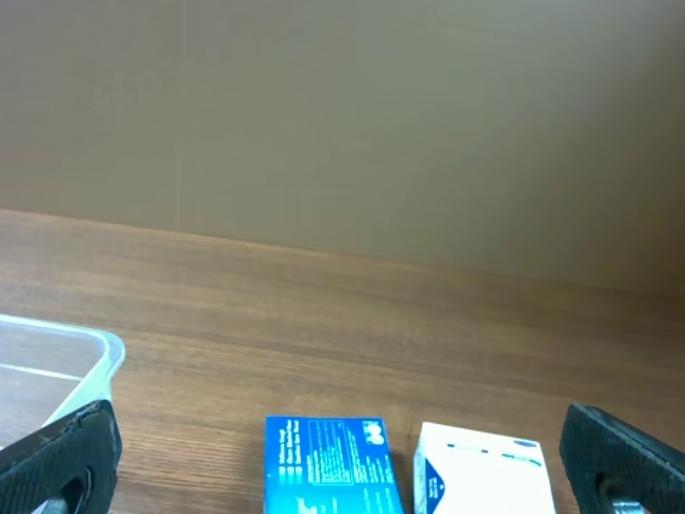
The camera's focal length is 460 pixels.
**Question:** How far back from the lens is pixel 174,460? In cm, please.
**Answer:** I'd estimate 30.7 centimetres.

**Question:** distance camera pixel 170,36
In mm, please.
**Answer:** Approximately 527 millimetres.

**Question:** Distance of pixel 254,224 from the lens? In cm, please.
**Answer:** Depth: 62.3 centimetres.

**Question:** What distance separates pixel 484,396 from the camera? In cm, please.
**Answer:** Roughly 40.7 centimetres from the viewpoint.

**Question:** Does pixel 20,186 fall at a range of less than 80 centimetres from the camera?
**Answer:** Yes.

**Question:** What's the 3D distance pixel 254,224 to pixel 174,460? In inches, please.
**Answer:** The distance is about 14.3 inches.

